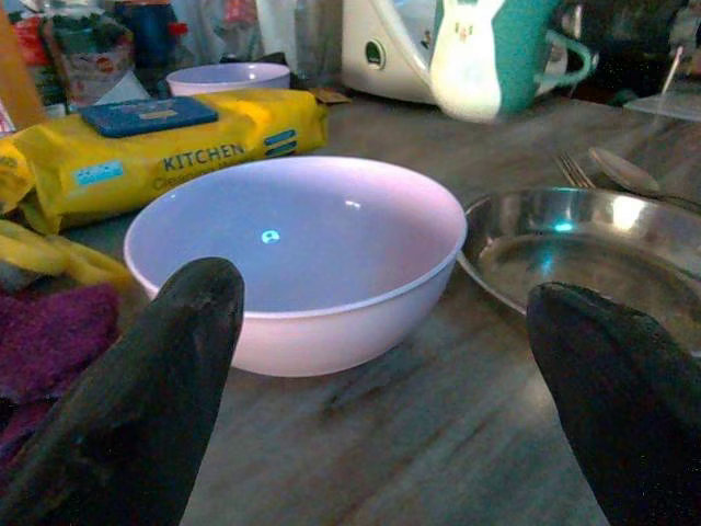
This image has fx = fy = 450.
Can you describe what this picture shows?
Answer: Two dark gripper fingers reach over a cluttered counter holding a pale pink bowl, a shiny metal dish, cutlery, a yellow packet and various other household items.
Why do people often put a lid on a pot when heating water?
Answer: A lid traps heat, so the water boils faster.
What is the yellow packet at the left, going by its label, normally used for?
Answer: Cleaning the kitchen
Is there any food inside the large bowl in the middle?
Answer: No, it's empty
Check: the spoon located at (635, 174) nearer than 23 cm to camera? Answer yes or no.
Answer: no
